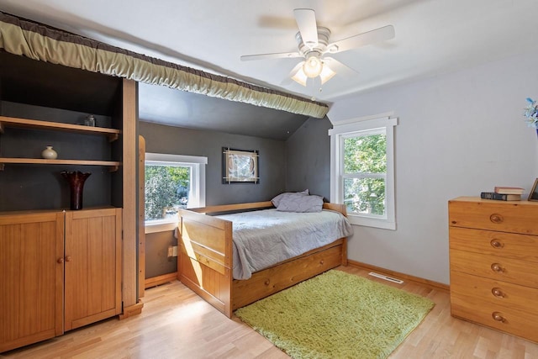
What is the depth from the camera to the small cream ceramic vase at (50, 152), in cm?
197.9
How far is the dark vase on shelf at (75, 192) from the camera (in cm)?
204.3
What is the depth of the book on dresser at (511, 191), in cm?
201.8
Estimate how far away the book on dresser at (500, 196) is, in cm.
201.4
